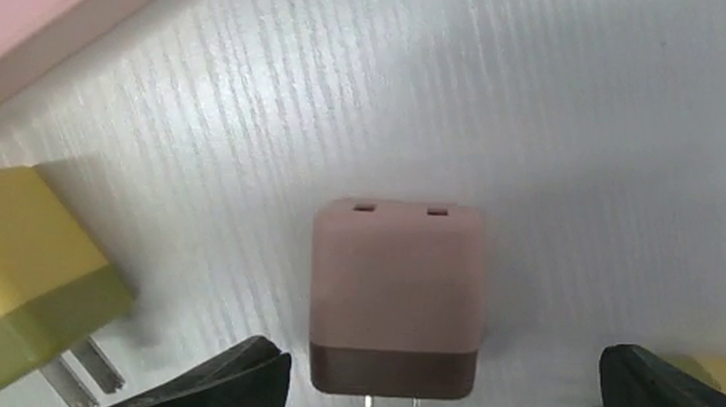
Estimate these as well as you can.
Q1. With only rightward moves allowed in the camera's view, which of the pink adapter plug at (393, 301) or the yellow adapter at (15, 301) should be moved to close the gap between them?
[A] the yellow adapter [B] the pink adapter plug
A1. A

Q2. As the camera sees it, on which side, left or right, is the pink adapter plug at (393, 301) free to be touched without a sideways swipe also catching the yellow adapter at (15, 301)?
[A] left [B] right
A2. B

